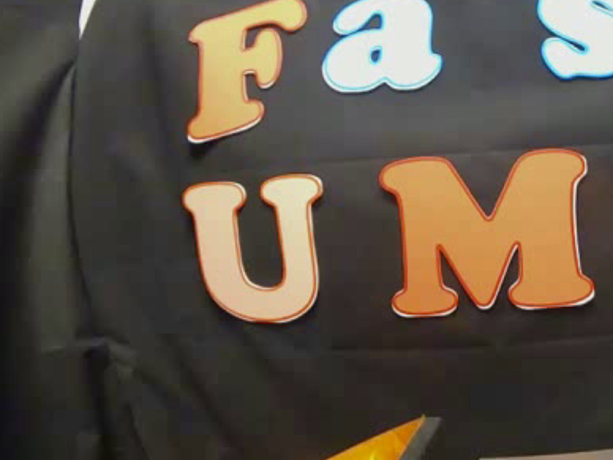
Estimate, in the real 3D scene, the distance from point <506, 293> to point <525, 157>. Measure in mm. around 296 mm
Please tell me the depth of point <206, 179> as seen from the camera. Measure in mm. around 1140 mm
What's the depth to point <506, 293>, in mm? around 902 mm
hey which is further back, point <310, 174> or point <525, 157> point <310, 174>
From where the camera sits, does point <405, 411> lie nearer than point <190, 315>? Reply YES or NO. YES
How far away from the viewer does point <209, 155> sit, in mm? around 1139 mm
